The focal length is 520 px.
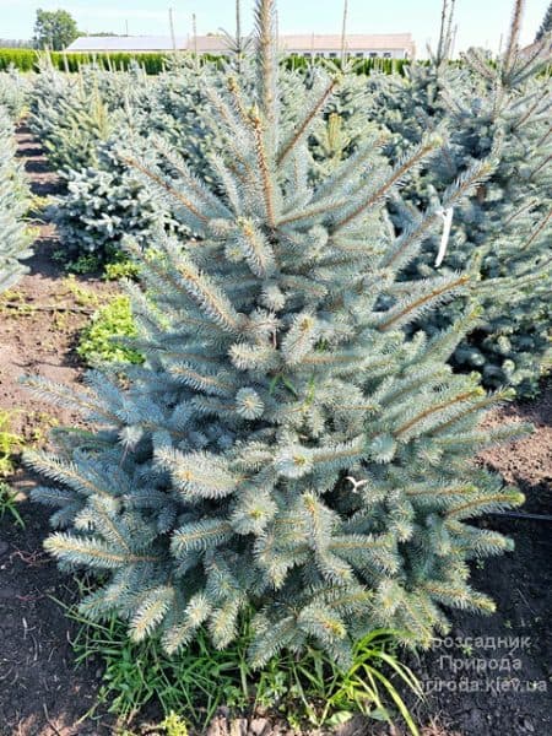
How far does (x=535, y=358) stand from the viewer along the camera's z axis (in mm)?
4500

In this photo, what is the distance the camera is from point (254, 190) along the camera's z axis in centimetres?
201

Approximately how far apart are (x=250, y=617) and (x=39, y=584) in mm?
1261

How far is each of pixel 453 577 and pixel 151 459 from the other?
5.18ft

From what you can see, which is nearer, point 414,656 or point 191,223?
point 191,223

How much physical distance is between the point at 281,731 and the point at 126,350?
3322 mm

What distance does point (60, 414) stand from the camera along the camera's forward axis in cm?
406

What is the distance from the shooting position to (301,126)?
1.98 metres

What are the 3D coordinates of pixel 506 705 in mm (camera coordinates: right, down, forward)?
(1130, 1661, 2543)

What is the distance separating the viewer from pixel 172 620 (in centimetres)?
219

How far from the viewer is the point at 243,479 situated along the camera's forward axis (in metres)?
2.17

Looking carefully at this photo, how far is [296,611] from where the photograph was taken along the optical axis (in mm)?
2277

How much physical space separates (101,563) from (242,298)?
4.13 feet

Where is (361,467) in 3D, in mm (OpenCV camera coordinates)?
(397, 466, 2410)

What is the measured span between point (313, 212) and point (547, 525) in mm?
2693

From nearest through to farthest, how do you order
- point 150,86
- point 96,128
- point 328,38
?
point 96,128
point 150,86
point 328,38

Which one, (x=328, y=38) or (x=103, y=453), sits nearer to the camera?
(x=103, y=453)

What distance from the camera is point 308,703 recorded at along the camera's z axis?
8.07 ft

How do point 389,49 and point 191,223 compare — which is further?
point 389,49

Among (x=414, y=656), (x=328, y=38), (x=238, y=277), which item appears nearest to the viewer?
(x=238, y=277)

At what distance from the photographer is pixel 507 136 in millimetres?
4312

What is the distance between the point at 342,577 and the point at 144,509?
1.01 meters

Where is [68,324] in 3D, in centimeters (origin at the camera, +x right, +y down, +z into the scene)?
(-213, -45, 531)
